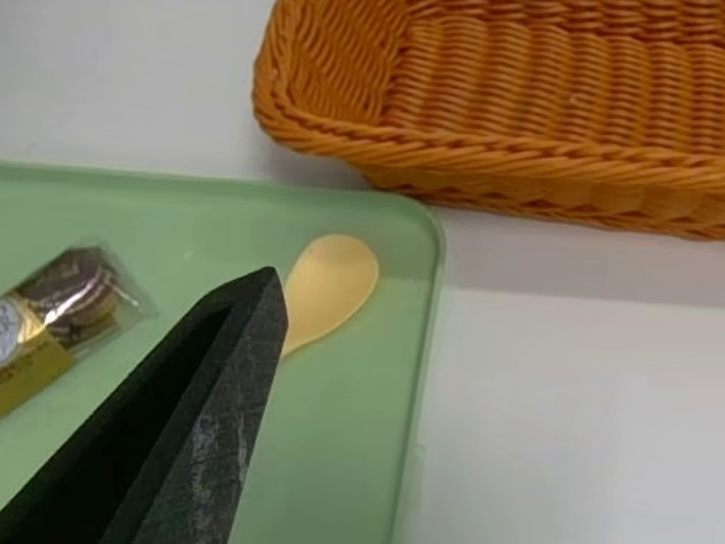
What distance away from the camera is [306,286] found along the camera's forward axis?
0.46 meters

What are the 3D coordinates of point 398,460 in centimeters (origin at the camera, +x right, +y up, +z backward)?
(1.6, -8.2, -41.2)

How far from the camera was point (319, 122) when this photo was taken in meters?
0.41

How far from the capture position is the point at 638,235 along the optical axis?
46.3 centimetres

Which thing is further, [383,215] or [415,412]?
[383,215]

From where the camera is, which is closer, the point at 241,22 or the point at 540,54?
the point at 540,54

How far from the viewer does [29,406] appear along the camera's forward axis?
0.45 metres

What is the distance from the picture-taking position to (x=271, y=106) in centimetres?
42.0

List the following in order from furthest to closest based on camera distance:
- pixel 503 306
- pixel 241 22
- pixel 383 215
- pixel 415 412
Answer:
pixel 241 22 > pixel 383 215 > pixel 503 306 > pixel 415 412

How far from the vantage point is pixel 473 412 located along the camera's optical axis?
422mm

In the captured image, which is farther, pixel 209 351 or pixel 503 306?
pixel 503 306

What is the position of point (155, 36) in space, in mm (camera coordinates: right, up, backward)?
(-113, 132, -579)

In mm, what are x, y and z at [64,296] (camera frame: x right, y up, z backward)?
(-127, -12, -447)

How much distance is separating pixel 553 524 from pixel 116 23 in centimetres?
38.6

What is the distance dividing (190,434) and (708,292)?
1.291ft

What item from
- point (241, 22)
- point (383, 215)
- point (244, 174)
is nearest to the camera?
point (383, 215)

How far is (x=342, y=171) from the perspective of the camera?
1.665 ft

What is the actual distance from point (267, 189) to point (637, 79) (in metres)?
0.21

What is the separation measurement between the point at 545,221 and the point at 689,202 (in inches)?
3.22

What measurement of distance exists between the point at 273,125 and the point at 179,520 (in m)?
0.34

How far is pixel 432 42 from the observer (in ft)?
1.76

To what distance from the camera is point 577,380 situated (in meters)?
0.42

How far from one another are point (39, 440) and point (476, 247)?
21.6 cm
